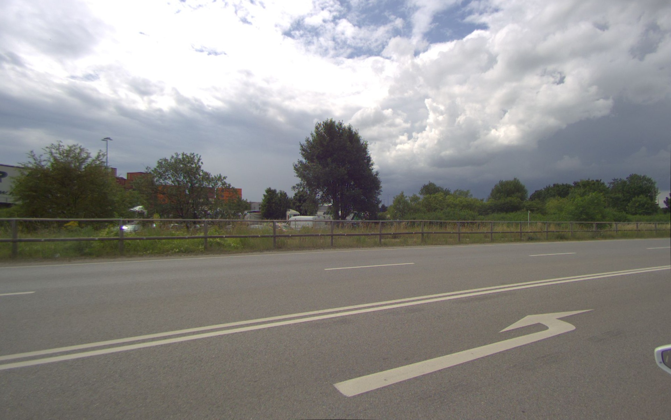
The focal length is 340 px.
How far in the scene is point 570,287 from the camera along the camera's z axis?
280 inches

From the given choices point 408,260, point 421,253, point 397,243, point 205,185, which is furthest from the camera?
point 205,185

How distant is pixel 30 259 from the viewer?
9.35 metres

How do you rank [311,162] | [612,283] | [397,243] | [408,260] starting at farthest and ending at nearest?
[311,162] > [397,243] > [408,260] > [612,283]

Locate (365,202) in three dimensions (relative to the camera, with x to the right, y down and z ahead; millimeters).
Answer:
(3268, -1202, 40785)

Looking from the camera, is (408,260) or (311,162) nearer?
(408,260)

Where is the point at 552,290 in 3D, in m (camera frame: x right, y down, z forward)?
(4.17, 1.45, 6.70)

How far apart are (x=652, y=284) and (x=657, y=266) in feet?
12.3

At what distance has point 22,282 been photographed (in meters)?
6.78

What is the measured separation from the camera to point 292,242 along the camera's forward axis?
14.5m

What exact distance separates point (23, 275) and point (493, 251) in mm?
14351

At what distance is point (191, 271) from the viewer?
8147 mm

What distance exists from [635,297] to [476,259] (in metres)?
5.11

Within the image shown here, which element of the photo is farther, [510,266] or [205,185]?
[205,185]

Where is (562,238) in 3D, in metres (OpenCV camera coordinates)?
(13.64, 1.49, 20.88)

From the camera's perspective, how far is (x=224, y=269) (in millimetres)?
8660

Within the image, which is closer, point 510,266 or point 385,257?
point 510,266

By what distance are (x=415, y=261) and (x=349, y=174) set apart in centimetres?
3102

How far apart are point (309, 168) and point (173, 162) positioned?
74.7 ft

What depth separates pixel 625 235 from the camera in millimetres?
23479

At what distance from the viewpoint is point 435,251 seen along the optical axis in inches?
519

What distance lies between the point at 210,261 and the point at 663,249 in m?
18.9

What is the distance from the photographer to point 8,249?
386 inches
